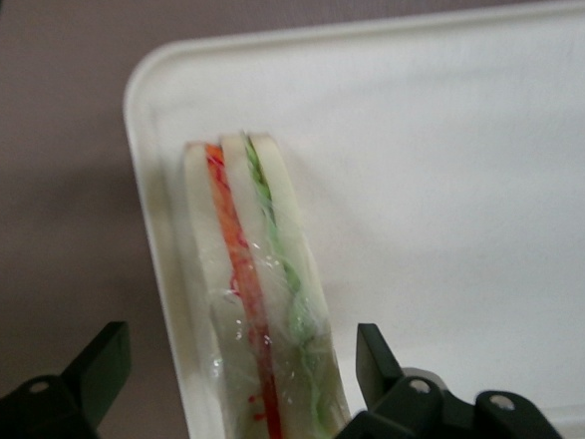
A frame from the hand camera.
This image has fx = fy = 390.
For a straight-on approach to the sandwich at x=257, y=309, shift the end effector 0.6 cm right and 1.5 cm up.
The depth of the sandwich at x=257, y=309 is 14.8 cm.
